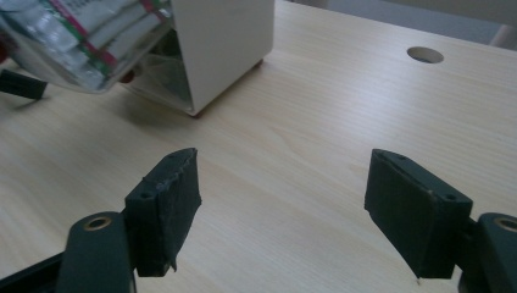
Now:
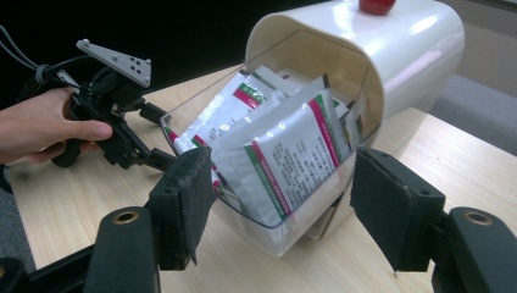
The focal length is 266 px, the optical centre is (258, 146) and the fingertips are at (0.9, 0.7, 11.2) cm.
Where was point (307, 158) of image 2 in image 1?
out of view
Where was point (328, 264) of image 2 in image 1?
[214, 135]
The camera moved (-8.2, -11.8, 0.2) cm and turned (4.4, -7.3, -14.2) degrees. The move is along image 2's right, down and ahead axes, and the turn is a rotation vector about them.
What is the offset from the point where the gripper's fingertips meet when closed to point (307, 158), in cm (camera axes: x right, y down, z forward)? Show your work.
In image 1: out of view, so can't triangulate
Depth ≈ 16.3 cm
Right of the camera = (x - centre x) × depth / focal length = (307 - 258) × 16.3 / 266 = 3.0 cm
Down from the camera = (y - centre y) × depth / focal length = (158 - 146) × 16.3 / 266 = 0.7 cm
Offset = (right, down, depth) - fingertips = (3.0, 0.7, 16.3) - (0.9, 0.7, 11.2) = (2.1, 0.0, 5.1) cm
Would closing now pinch that exact spot? no
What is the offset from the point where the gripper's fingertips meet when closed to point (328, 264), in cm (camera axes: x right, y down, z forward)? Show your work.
In image 1: (214, 135)
Lens distortion: small
Without the rotation = (214, 135) rotated by (-4.4, 7.3, 14.2) degrees = (249, 149)
Disparity in y = 149 - 264 = -115 px
Pixels from centre = 149 - 146 = 3 px
Depth = (focal length × move down - pixels from centre × move ahead) / disparity = (266 × (-11.8) - 3 × 0.2) / (-115) = (-3138.8 - 0.6) / (-115) = -3139.4 / (-115) = 27.3 cm
Right of the camera = (x - centre x) × depth / focal length = (328 - 258) × 27.3 / 266 = 7.2 cm
Down from the camera = (y - centre y) × depth / focal length = (264 - 146) × 27.3 / 266 = 12.1 cm
Offset = (right, down, depth) - fingertips = (7.2, 12.1, 27.3) - (0.9, 0.7, 11.2) = (6.3, 11.4, 16.1) cm
Would closing now pinch that exact spot? no
